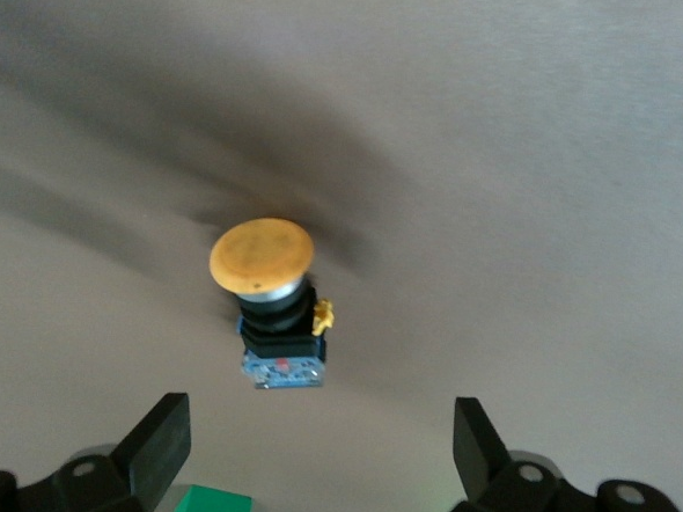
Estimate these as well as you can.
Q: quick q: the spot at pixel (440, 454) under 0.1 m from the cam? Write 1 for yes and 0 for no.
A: 0
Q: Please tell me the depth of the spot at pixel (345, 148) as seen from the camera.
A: I'd say 0.164 m.
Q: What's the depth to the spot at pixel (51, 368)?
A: Somewhere near 0.248 m.
